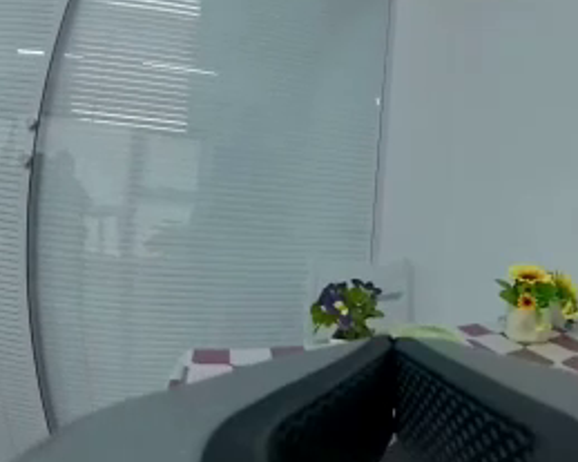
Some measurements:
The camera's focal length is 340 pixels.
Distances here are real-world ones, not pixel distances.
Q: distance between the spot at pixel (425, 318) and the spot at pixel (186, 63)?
115.6 cm.
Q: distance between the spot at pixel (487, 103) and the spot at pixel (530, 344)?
73.7 cm.
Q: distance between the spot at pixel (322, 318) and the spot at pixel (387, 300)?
61.1 cm.
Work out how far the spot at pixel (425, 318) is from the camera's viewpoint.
114.0 cm.
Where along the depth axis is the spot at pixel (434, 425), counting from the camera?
8.4 cm.
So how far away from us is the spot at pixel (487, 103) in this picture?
87.7 cm.
